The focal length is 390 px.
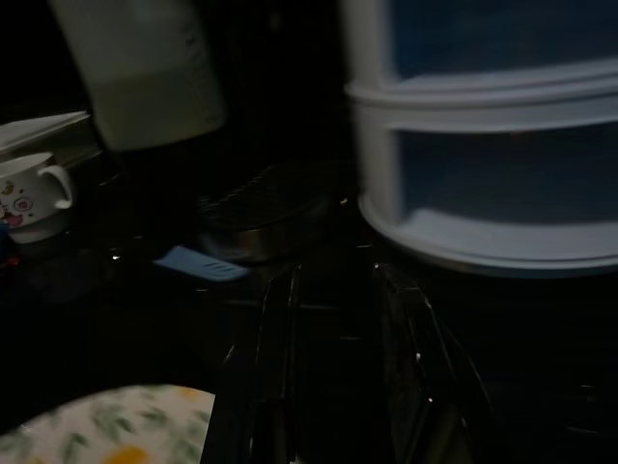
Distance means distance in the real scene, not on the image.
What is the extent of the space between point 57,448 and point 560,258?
28.8 centimetres

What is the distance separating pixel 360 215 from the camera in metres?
0.324

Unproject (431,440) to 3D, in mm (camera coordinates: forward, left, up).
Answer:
(65, -21, -35)

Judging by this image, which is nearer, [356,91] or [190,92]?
[356,91]

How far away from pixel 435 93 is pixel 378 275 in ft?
0.498

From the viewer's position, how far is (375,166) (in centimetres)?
28.1

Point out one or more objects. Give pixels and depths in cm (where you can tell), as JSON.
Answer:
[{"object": "blue spatula", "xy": [198, 263], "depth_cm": 32.5}, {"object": "dark metal pan", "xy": [261, 217]}, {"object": "floral plate", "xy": [107, 425], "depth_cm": 18.2}, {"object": "white stacked container", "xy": [482, 145]}, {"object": "milky jug", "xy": [145, 77]}, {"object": "white mug", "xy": [34, 194], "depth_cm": 40.9}]

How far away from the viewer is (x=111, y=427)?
18.1 cm

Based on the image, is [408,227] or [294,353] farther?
[408,227]

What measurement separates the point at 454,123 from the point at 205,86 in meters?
0.227

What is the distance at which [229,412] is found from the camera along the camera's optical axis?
0.202 ft

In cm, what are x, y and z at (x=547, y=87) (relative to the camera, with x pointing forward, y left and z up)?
(18.6, -11.6, 7.1)

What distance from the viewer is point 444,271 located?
0.257m

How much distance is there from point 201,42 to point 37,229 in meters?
0.273

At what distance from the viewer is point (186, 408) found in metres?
0.184

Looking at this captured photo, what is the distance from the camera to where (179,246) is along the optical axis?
1.156 ft

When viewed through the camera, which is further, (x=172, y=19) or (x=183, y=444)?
(x=172, y=19)

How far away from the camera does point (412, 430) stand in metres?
0.068
